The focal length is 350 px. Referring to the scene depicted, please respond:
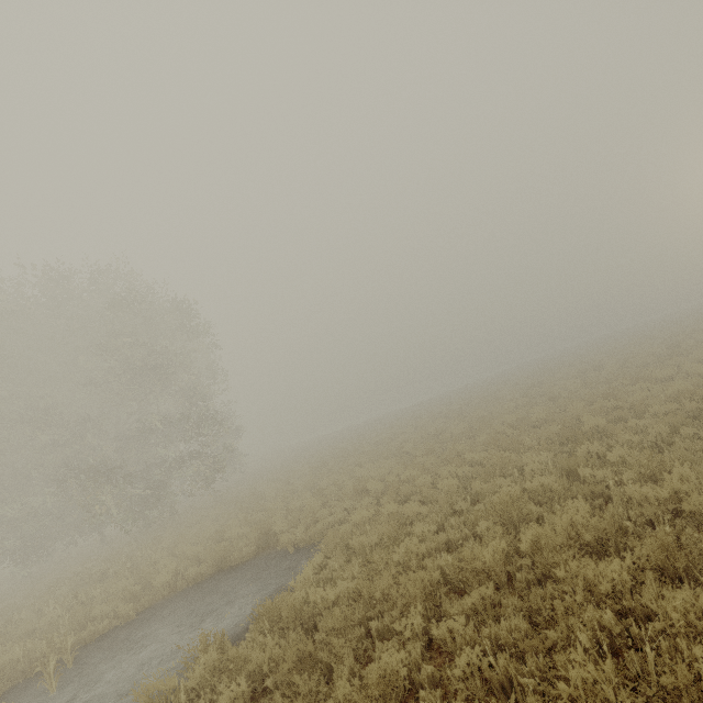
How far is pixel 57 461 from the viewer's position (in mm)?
18750

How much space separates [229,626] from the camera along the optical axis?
7.45m

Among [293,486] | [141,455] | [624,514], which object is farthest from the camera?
[141,455]

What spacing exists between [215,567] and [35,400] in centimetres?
1599

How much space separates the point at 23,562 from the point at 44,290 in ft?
48.1

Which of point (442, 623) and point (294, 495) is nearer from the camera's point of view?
point (442, 623)

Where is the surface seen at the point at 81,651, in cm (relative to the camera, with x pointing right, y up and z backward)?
(-671, -747, -874)

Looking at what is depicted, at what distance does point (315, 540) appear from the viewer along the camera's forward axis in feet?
34.6

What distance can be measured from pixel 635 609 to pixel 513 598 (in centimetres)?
144

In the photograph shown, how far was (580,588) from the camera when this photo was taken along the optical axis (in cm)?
424

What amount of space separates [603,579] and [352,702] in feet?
10.6

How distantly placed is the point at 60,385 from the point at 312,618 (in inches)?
865

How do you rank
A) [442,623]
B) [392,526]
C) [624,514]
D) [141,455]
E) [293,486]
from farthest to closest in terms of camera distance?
[141,455] → [293,486] → [392,526] → [624,514] → [442,623]

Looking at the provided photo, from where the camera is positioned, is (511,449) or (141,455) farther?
(141,455)

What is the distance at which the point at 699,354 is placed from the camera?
14.9 metres

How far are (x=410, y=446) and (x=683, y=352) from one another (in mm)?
13530

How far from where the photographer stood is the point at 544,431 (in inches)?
462

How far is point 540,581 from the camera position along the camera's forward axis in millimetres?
5133

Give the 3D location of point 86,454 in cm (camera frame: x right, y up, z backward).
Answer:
(-1413, -547, -1872)

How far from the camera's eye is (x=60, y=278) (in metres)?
21.0

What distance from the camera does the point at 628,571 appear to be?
4.30 meters
